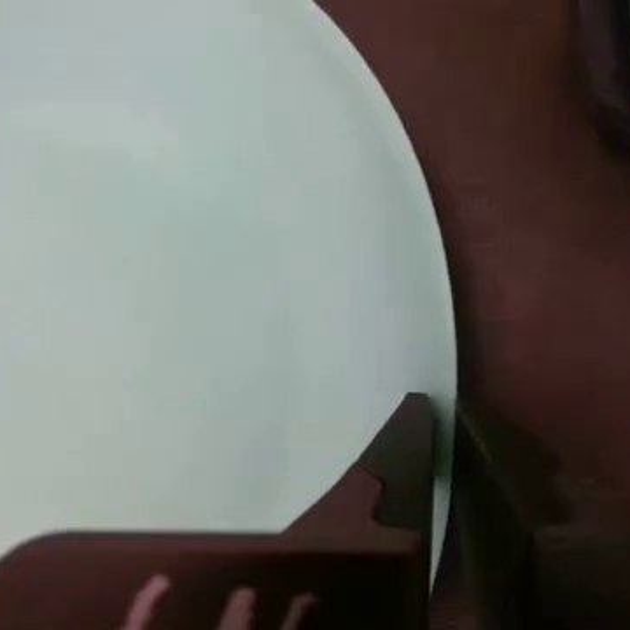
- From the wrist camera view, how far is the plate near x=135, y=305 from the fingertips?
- About 8.2 centimeters.
